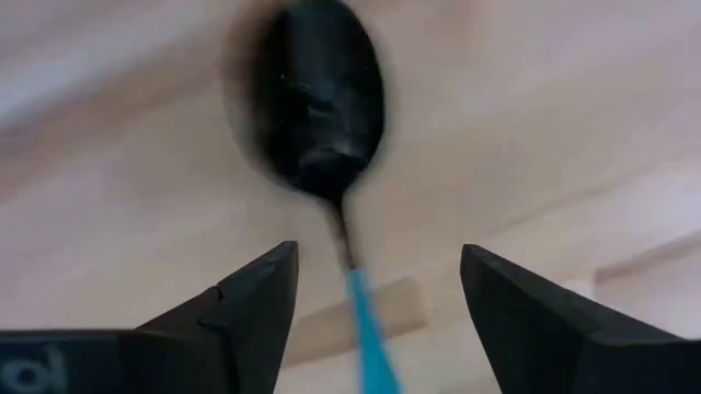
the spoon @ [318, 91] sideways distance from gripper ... 0.018 m left
